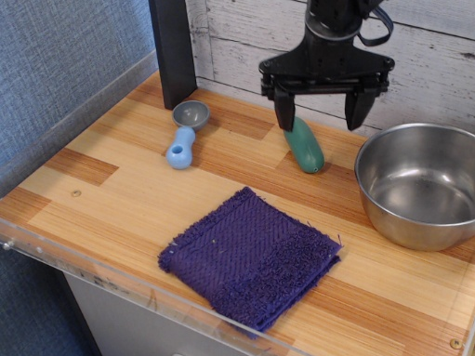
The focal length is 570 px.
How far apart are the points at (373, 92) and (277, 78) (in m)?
0.075
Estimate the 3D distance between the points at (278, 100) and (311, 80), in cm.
3.2
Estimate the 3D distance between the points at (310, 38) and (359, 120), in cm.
9.0
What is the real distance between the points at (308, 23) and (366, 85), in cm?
7.7
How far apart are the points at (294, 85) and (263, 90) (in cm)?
2.4
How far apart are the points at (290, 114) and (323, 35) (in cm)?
8.8
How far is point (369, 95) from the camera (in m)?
0.441
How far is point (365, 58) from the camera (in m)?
0.434
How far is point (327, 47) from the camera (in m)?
0.398
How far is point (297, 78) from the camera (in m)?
0.443
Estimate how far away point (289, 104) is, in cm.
44.2
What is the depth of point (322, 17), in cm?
38.0
